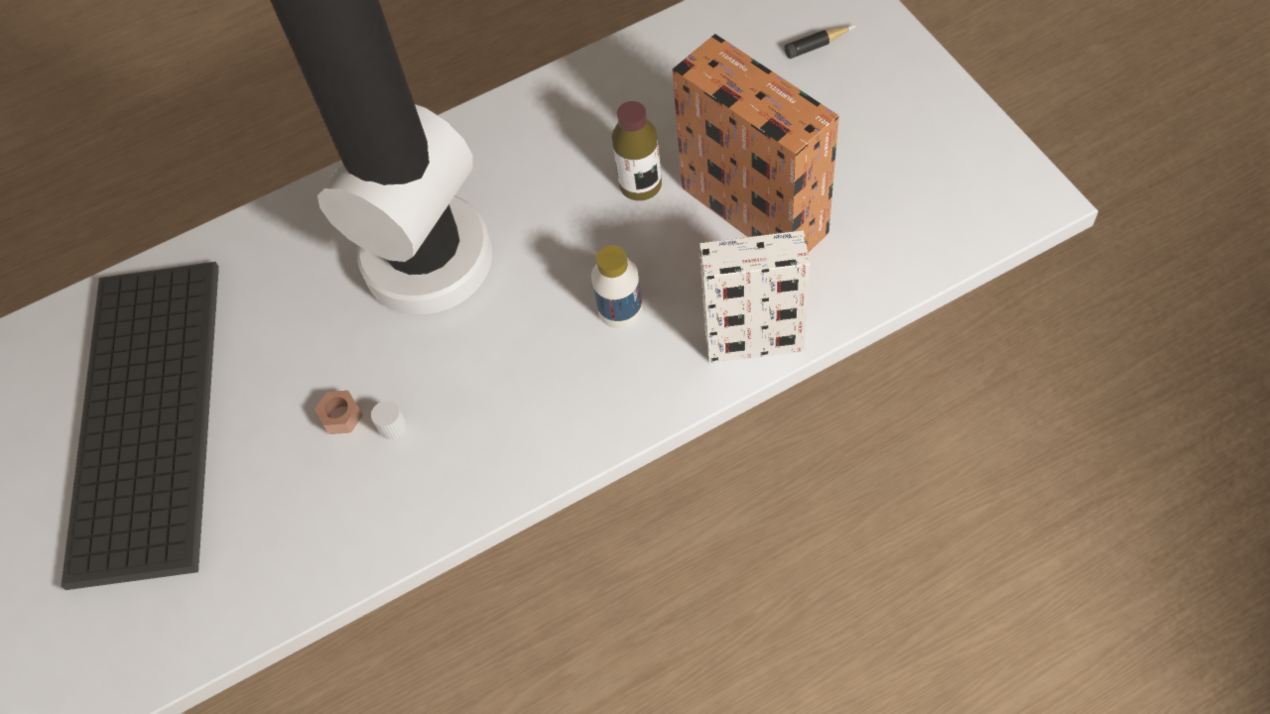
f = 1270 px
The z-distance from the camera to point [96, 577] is 4.0 feet.
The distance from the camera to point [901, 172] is 4.6 feet.
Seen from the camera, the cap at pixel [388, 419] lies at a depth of 4.1 feet.
